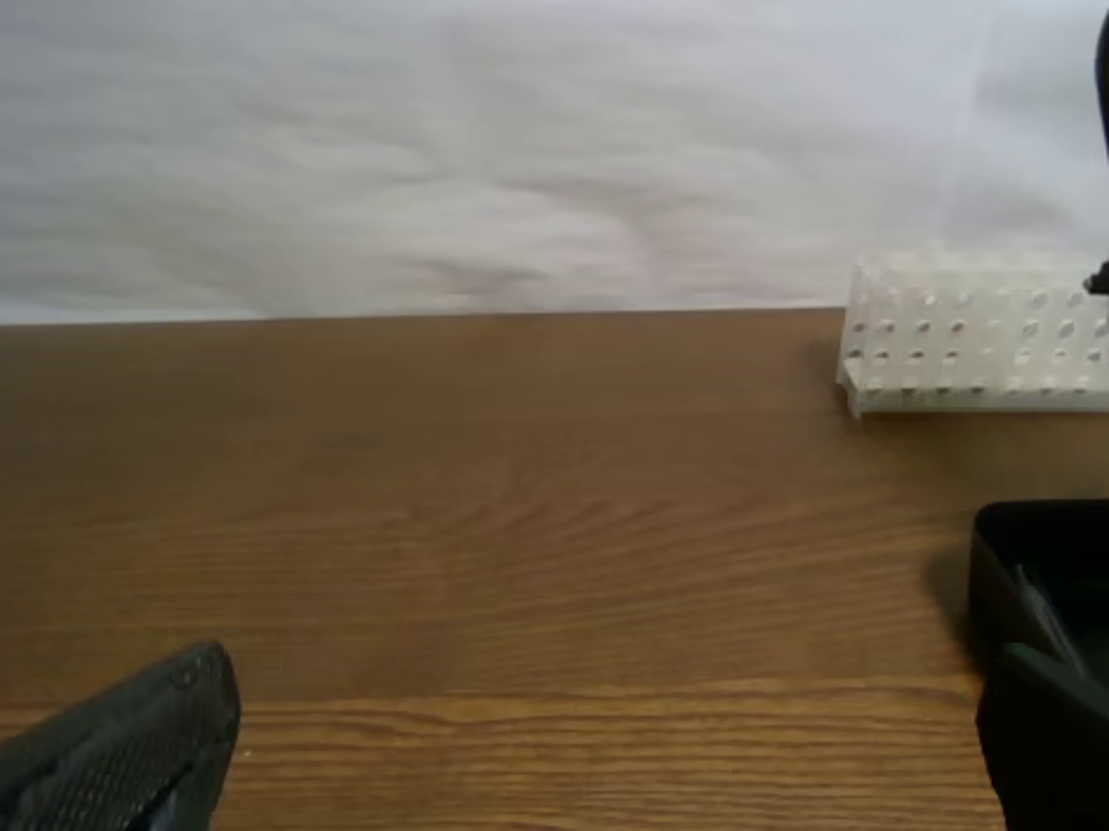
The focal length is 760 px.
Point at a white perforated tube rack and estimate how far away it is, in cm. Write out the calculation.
Pixel: (987, 337)
Endpoints: (984, 263), (987, 409)
Size in the image = sqrt((987 - 984)^2 + (409 - 263)^2) = 146 px
Actual size: about 9.2 cm
Distance from the camera = focal length * actual size / size in the image = 760 * 9.2 / 146 = 47.9 cm
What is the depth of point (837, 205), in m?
0.599
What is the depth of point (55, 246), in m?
0.601
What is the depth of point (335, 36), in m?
0.530
